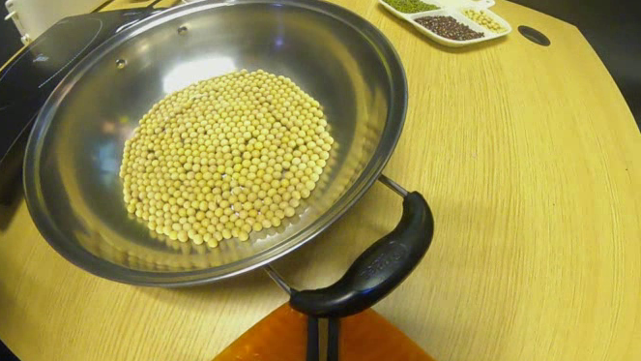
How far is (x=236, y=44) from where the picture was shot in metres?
0.262

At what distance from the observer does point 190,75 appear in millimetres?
263

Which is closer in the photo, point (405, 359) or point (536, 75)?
point (405, 359)

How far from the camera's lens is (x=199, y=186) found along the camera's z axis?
20.7 cm

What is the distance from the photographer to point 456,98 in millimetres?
266

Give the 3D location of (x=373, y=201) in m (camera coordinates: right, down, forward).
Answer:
(0.037, 0.017, 0.210)

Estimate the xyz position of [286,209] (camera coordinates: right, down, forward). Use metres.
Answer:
(-0.022, 0.021, 0.197)

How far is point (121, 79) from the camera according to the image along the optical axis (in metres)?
0.232

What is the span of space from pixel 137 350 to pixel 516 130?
14.40 inches

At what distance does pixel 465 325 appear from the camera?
0.160 m

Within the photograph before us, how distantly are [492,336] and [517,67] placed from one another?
1.068 ft

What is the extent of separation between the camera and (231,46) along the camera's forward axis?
0.263m

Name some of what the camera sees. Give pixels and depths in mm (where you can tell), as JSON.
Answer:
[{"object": "pot", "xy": [85, 132], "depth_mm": 207}, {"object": "round wooden table", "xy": [529, 199], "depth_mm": 205}, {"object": "black induction cooktop", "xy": [16, 94]}]

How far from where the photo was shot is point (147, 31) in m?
0.233

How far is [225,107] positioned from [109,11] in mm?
321

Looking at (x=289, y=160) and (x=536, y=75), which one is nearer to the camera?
(x=289, y=160)

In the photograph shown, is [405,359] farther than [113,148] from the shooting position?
No

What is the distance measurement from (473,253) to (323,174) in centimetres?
11.9
